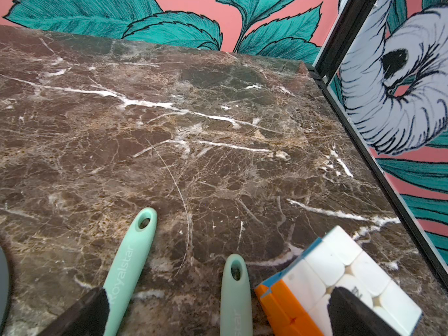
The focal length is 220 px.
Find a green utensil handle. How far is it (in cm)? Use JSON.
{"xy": [235, 313], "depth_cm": 14.1}
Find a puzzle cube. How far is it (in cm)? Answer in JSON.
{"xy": [348, 265], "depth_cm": 12.4}
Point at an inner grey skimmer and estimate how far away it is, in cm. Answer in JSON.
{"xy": [127, 268], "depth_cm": 14.6}
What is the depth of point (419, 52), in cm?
29.0
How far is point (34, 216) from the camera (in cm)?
16.8
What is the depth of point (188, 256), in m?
0.17
